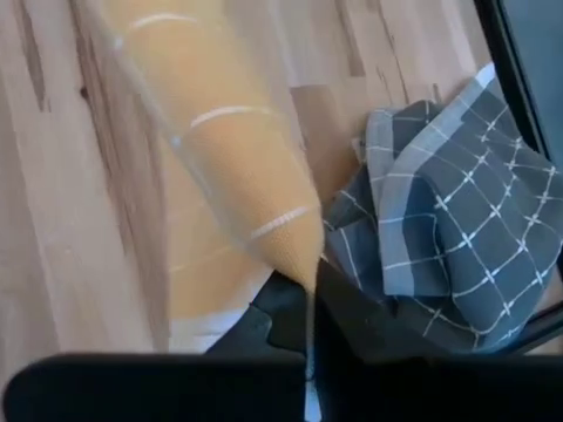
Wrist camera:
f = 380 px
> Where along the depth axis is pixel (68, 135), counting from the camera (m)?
0.272 m
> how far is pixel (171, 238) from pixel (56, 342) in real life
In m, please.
0.103 m
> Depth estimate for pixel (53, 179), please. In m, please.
0.264 m
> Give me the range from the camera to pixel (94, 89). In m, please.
0.284 m
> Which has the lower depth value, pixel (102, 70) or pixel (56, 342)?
pixel (56, 342)
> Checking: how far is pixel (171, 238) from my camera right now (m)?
0.288 m
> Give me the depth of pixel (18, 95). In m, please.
0.264 m
